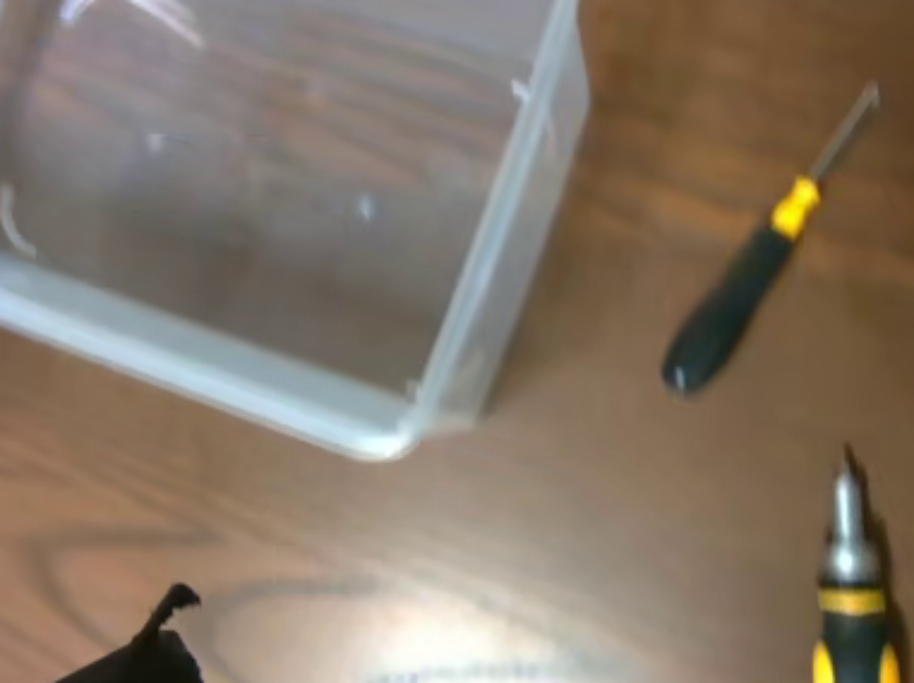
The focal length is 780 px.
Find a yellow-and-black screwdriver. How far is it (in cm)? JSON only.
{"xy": [708, 336], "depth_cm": 31.6}
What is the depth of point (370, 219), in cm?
36.3
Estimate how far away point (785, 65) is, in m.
0.332
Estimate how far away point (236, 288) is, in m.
0.374
